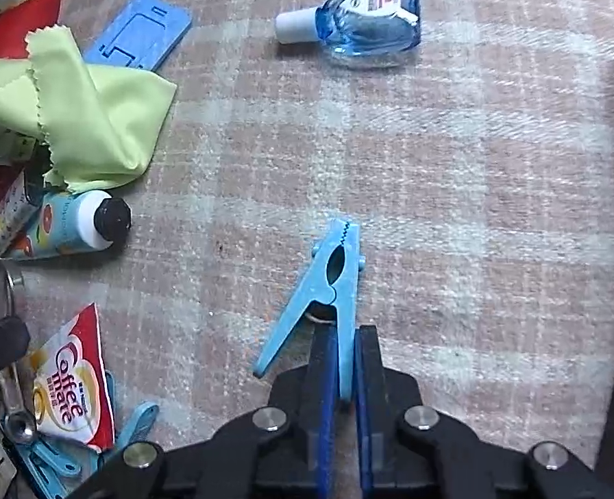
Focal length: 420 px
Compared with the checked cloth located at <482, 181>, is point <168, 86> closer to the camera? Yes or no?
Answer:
no
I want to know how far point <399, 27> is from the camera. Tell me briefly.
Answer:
Along the camera's viewing axis, point <399, 27> is 13.1 cm out.
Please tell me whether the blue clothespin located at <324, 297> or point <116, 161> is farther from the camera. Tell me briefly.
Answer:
Of the blue clothespin located at <324, 297> and point <116, 161>, the camera is farther from point <116, 161>.
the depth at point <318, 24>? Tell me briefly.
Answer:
The z-distance from the camera to point <318, 24> is 14.2 cm.
